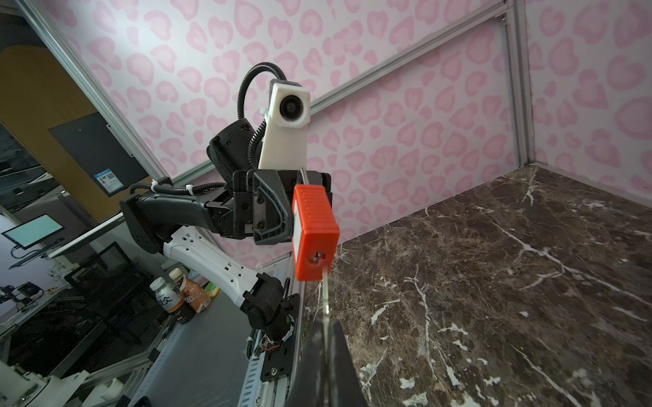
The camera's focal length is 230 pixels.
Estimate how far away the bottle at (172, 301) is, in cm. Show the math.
Actual span: about 16.7 cm
Opposite edges: (152, 282), (191, 318)
Apparent span = sqrt((191 - 152)^2 + (318 - 282)^2) = 53 px
Distance from the camera = focal length * actual span / apparent span = 230 * 16.7 / 53 = 72.5 cm
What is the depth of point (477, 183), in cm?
73.5
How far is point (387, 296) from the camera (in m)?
0.503
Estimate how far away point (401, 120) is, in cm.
66.5
